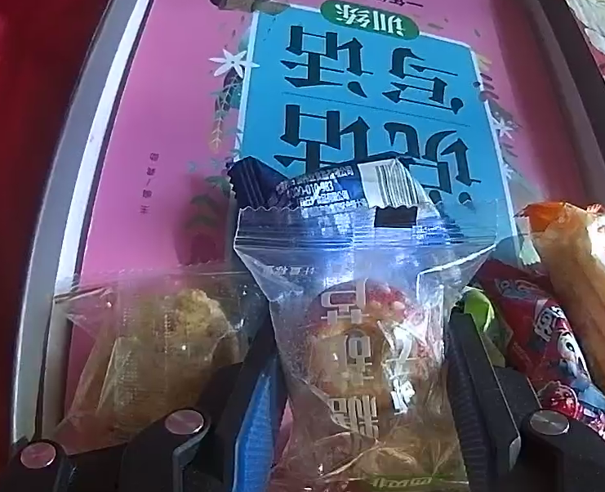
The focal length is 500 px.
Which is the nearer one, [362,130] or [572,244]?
[572,244]

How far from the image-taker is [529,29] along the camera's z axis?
0.257 meters

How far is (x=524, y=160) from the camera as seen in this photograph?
0.697ft

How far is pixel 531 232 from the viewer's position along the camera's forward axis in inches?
6.52

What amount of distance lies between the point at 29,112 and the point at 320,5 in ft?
0.470

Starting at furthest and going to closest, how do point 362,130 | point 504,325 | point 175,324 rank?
point 362,130, point 504,325, point 175,324

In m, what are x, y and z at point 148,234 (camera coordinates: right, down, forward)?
(-0.051, -0.003, 0.160)

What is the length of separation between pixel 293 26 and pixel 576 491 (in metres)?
0.211

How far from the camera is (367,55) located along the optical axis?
0.218 metres

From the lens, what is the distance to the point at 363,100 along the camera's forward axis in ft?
0.671

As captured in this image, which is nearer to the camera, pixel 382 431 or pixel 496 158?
pixel 382 431

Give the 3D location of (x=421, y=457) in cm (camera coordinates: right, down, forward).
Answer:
(2.4, 4.6, 10.0)

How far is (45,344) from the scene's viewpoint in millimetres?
124

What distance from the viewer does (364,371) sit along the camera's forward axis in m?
0.098

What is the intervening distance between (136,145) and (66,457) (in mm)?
121

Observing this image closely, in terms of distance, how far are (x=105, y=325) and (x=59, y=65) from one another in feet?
0.412

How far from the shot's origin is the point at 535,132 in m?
0.222
